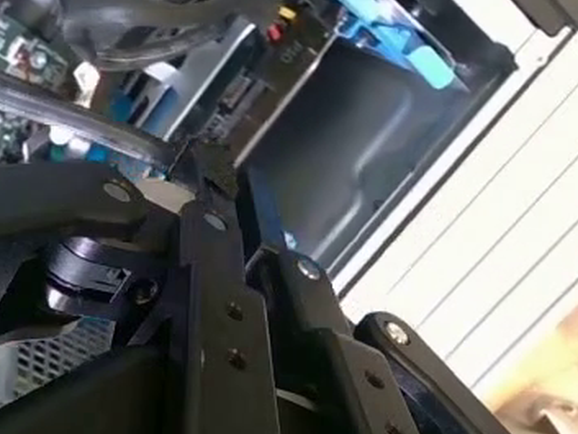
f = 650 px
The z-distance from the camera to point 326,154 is 10in.
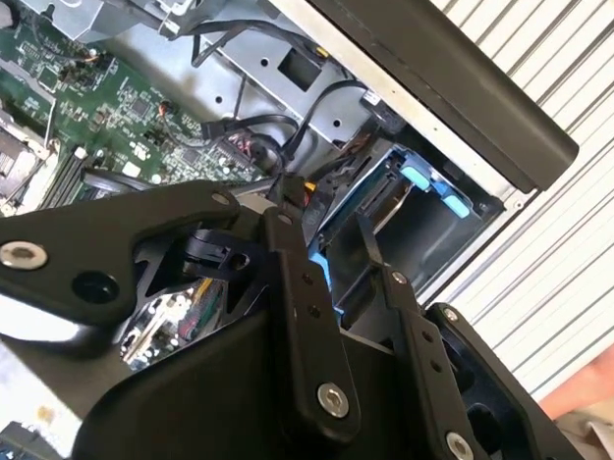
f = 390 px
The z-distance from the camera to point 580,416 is 27in.
